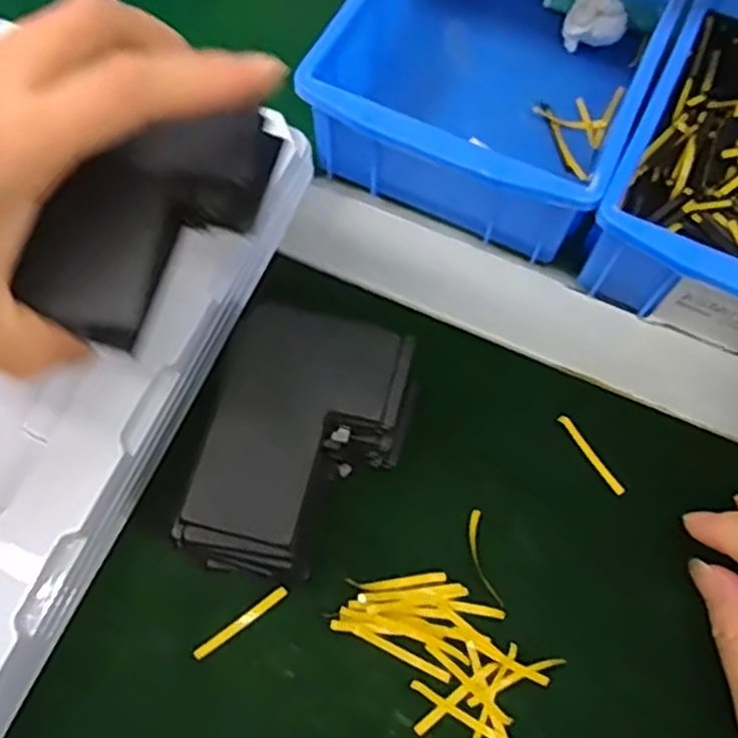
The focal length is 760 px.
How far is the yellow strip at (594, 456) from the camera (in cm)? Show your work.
Edge pixels: (560, 415), (622, 495)
Actual size: about 4.2 cm
Size in pixels = sqrt((622 - 560)^2 + (495 - 415)^2) = 101 px
Distance = focal length * actual size / size in pixels = 760 * 4.2 / 101 = 31.6 cm
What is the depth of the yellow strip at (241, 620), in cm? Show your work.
Edge pixels: (194, 658), (287, 589)
Actual size: about 4.3 cm
Size in pixels = sqrt((287 - 194)^2 + (658 - 589)^2) = 116 px
Distance = focal length * actual size / size in pixels = 760 * 4.3 / 116 = 28.2 cm
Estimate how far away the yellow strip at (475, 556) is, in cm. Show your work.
Edge pixels: (473, 508), (497, 606)
Actual size: about 3.9 cm
Size in pixels = sqrt((497 - 473)^2 + (606 - 508)^2) = 101 px
Distance = focal length * actual size / size in pixels = 760 * 3.9 / 101 = 29.3 cm
